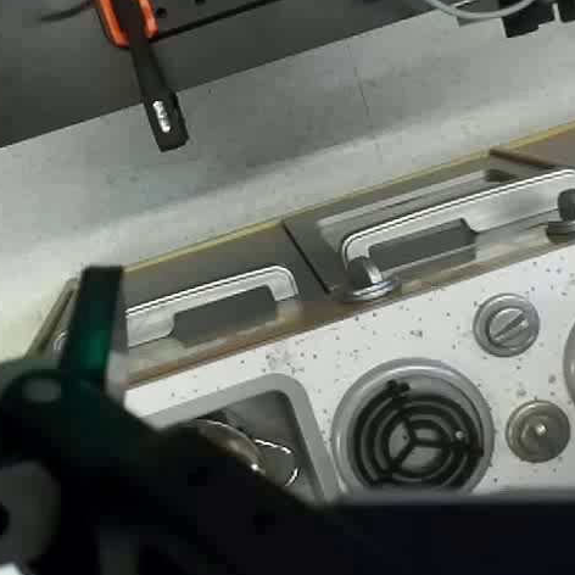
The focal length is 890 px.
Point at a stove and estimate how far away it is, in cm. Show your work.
Pixel: (414, 420)
Edges: (335, 423), (492, 425)
Apparent span = sqrt((492 - 335)^2 + (425 - 423)^2) = 157 px
Actual span ≈ 13.1 cm
Distance = focal length * actual span / apparent span = 890 * 13.1 / 157 = 74.3 cm
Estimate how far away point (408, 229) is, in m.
0.874
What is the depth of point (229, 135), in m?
1.270
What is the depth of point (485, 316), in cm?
73.6
